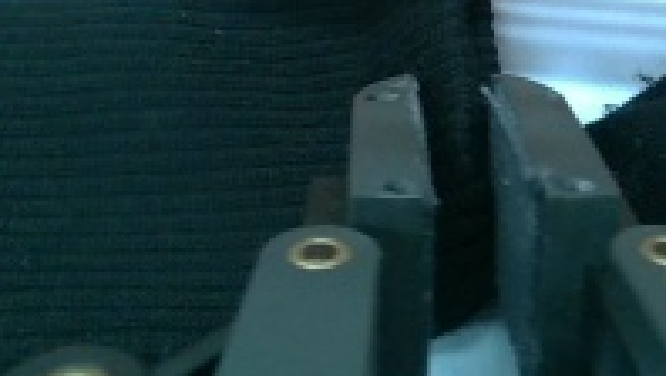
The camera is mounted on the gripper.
Operator: Find the depth of point <102, 323>.
[1] 100 mm [2] 47 mm
Robot: 1
Operator: In this picture, how far from the camera is point <324, 297>?
[1] 64 mm [2] 106 mm
Robot: 1
Operator: Given point <556, 182> and point <38, 196>, return the one closer to the camera.
[1] point <38, 196> [2] point <556, 182>
Robot: 2
Operator: Please report the distance between the lens and point <344, 85>.
[1] 115 mm [2] 58 mm
Robot: 1
Operator: the depth at point <573, 135>?
[1] 38 mm [2] 82 mm
Robot: 2
